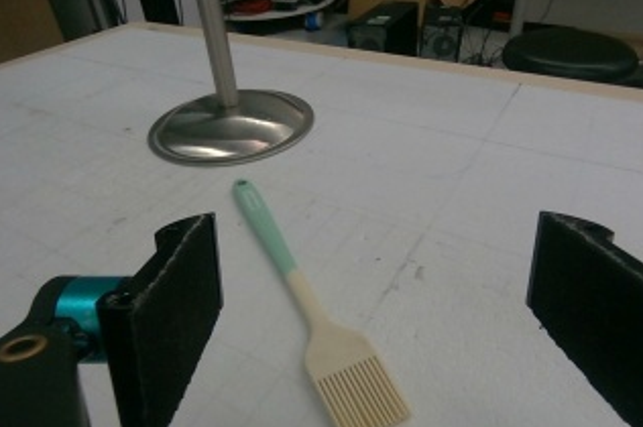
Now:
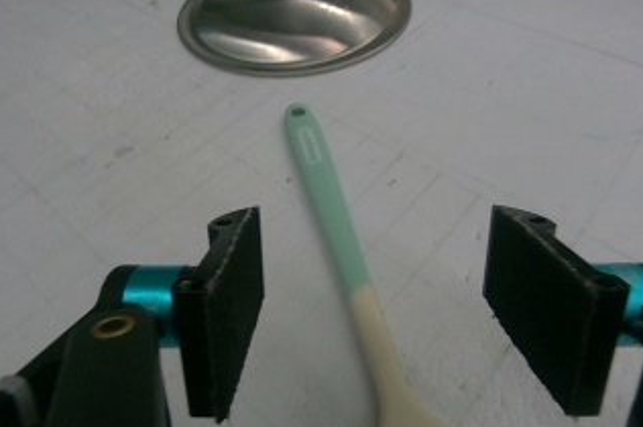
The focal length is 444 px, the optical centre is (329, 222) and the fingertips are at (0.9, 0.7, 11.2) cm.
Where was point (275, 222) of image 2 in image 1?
[233, 248]
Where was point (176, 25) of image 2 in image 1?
[147, 141]
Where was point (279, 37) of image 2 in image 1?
[223, 142]
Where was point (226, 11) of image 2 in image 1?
[183, 129]
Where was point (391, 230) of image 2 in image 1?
[311, 241]
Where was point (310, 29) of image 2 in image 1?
[244, 135]
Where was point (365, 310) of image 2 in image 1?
[297, 284]
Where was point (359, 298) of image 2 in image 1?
[291, 277]
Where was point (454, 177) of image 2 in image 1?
[348, 209]
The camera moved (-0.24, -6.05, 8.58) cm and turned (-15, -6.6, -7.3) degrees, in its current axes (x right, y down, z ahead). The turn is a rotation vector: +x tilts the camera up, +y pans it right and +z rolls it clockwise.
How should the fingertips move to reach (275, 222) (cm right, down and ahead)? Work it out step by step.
Same point in image 1: (233, 248)
Lens distortion: small
With the camera's turn undone = (233, 248) rotated by (15, 6.6, 7.3) degrees = (289, 122)
Parallax in y = 122 − 222 = -100 px
Pixels from centre = 122 − 222 = -100 px
Depth = (focal length × move down − pixels from centre × move ahead) ÷ parallax = (444 × (-6.05) − (-100) × 8.58) ÷ (-100) = (-2686.2 − (-858)) ÷ (-100) = -1828.2 ÷ (-100) = 18.3 cm
Right of the camera = (x − centre x) × depth ÷ focal length = (275 − 329) × 18.3 ÷ 444 = -2.2 cm
Down from the camera = (y − centre y) × depth ÷ focal length = (222 − 222) × 18.3 ÷ 444 = 0.0 cm
From the fingertips = (right, down, depth) − fingertips = (-2.2, 0.0, 18.3) − (0.9, 0.7, 11.2) = (-3.1, -0.7, 7.1) cm
If I closed now, would that point be between the fingertips? no
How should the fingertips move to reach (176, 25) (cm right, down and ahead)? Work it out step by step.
Same point in image 1: (147, 141)
Lens distortion: small
With the camera's turn undone = (147, 141) rotated by (15, 6.6, 7.3) degrees = (210, -3)
Parallax in x = 210 − 176 = 34 px
Pixels from centre = 210 − 329 = -119 px
Depth = (focal length × move right − pixels from centre × move ahead) ÷ parallax = (444 × (-0.24) − (-119) × 8.58) ÷ 34 = (-106.56 − (-1021.02)) ÷ 34 = 914.46 ÷ 34 = 26.9 cm
Right of the camera ≈ -9.4 cm
Down from the camera ≈ -12.1 cm
From the fingertips = (right, down, depth) − fingertips = (-9.4, -12.1, 26.9) − (0.9, 0.7, 11.2) = (-10.3, -12.8, 15.7) cm
If I closed now, would that point be between the fingertips? no
